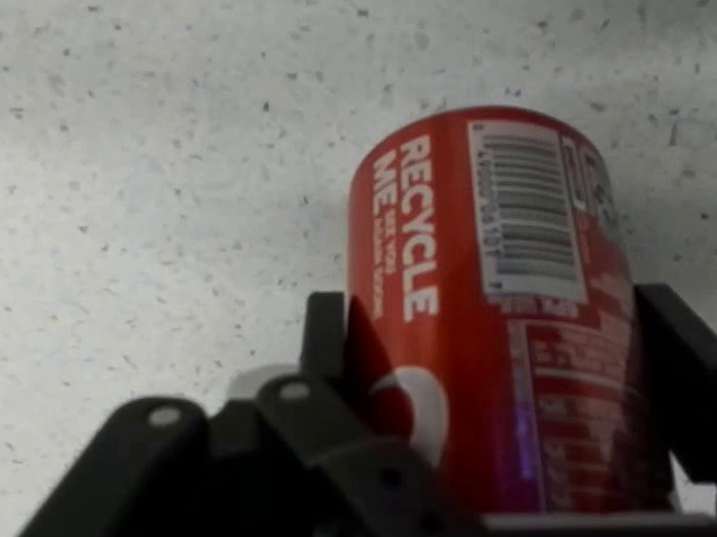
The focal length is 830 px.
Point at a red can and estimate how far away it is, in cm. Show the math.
Pixel: (493, 297)
Edges: (352, 348), (633, 295)
Size in the image = sqrt((633 - 352)^2 + (348 - 295)^2) = 286 px
Actual size ≈ 5.2 cm
Depth = focal length * actual size / size in the image = 830 * 5.2 / 286 = 15.1 cm
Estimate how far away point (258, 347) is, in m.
0.258
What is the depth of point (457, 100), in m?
0.200
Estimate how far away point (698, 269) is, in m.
0.225
